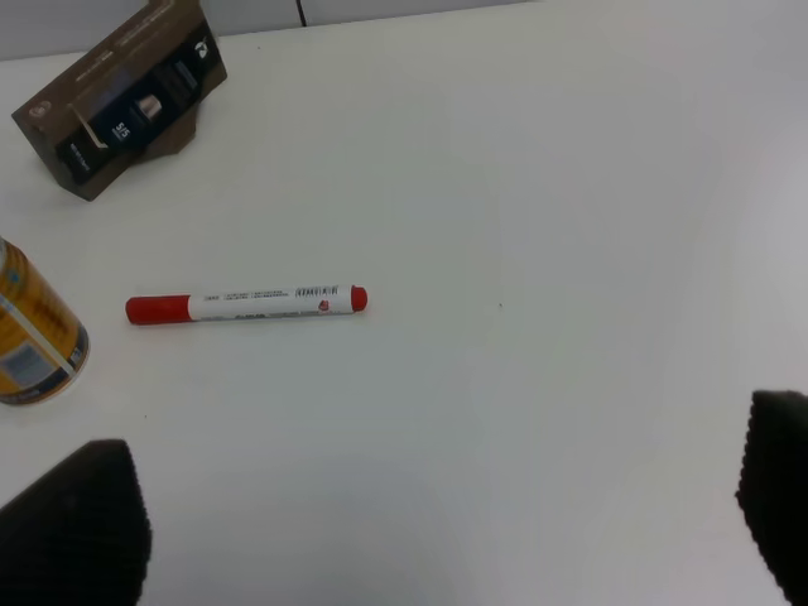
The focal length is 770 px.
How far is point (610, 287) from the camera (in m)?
0.454
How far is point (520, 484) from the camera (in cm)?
38.2
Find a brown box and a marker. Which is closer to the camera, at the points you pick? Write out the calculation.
Brown box: pixel (128, 95), depth ≈ 52.4 cm
Marker: pixel (246, 303), depth ≈ 45.5 cm
Depths: 45.5 < 52.4
Closer to the camera: marker
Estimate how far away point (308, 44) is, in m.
0.633
